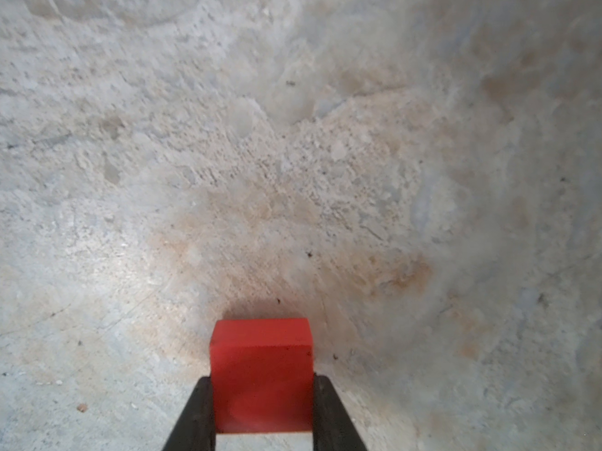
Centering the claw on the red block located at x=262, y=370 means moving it 0.1 centimeters right and 1.3 centimeters up.
